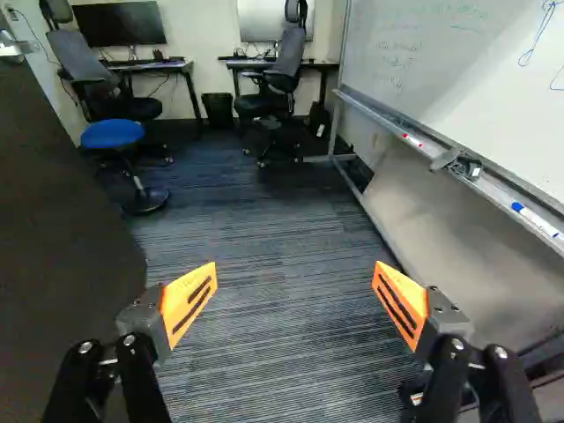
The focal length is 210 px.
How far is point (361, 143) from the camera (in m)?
1.990
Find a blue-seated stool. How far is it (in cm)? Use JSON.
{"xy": [112, 134], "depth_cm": 121.9}
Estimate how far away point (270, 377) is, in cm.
81.7
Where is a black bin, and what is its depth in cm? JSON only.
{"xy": [218, 103], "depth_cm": 261.0}
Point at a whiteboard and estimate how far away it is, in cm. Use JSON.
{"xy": [472, 70], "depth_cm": 63.3}
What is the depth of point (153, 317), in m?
0.112
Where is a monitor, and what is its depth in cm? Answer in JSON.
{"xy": [128, 22], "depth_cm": 208.8}
